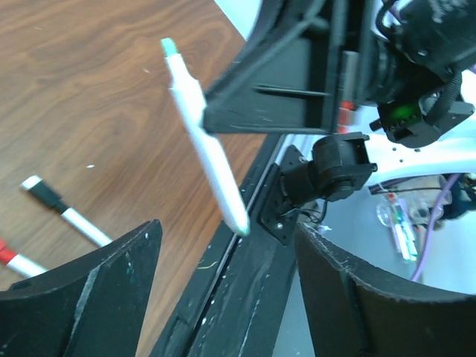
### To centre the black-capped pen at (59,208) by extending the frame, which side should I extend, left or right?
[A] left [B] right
A

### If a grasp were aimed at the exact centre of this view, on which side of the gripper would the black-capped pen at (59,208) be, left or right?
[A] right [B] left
B

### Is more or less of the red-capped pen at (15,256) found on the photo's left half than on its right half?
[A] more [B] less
A

